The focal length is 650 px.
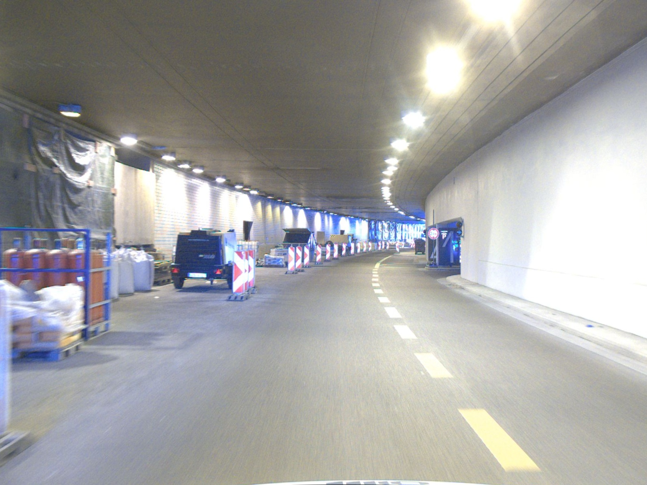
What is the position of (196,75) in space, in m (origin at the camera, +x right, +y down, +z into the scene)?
(-2.40, -3.01, 12.40)

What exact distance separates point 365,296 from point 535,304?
5.11m

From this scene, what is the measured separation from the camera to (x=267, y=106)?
15193 millimetres

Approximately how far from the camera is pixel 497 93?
1329 centimetres

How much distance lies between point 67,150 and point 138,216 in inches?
223

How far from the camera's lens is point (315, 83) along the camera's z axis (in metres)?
12.8

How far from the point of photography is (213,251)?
755 inches

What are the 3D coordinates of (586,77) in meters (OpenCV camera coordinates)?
(4.87, -2.91, 11.91)

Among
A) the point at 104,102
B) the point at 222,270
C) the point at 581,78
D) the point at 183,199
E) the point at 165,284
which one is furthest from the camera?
the point at 183,199

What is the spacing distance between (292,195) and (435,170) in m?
19.4

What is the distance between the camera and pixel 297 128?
1834cm

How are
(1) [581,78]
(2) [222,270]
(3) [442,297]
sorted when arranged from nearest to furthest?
1. (1) [581,78]
2. (3) [442,297]
3. (2) [222,270]

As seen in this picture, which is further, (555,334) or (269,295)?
(269,295)

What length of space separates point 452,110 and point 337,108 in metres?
2.68

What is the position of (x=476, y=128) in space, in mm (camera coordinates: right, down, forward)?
(4152, -2958, 17633)

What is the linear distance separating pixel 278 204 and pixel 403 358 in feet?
146

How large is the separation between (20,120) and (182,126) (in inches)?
169

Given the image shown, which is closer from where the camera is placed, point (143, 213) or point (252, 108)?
point (252, 108)

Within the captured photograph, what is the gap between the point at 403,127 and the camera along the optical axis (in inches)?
693

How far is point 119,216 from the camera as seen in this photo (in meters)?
20.9

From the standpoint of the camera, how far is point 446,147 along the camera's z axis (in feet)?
70.0

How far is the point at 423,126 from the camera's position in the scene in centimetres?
1743

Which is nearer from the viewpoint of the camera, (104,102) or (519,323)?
(519,323)
